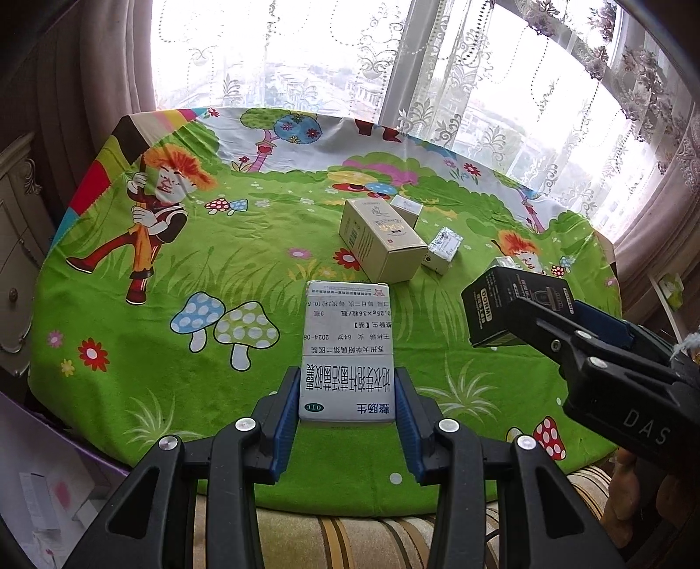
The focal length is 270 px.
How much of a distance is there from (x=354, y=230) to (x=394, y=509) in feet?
0.90

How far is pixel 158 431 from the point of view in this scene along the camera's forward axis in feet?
0.50

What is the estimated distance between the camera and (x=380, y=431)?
7.62 inches

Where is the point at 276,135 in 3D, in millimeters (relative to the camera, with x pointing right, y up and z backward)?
(-138, 333, -453)

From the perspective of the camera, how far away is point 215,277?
252mm

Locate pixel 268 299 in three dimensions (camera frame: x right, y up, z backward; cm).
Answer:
(-7.2, 0.3, -24.8)

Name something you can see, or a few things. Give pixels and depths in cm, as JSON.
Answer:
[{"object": "white printed medicine carton", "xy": [350, 350], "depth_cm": 11.5}]

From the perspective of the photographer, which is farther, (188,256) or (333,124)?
(333,124)

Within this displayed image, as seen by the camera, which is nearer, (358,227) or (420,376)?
(420,376)

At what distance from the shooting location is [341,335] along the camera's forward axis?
0.387 feet

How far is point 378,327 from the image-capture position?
121mm

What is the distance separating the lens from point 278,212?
13.16 inches

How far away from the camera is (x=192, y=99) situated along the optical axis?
422mm

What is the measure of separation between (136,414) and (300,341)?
159 mm

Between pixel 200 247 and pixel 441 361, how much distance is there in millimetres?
284

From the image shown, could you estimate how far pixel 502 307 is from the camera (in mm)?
129

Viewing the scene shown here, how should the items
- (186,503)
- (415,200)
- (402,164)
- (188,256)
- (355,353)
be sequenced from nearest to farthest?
(186,503)
(355,353)
(188,256)
(415,200)
(402,164)

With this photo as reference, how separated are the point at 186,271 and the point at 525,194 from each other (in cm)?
72.1
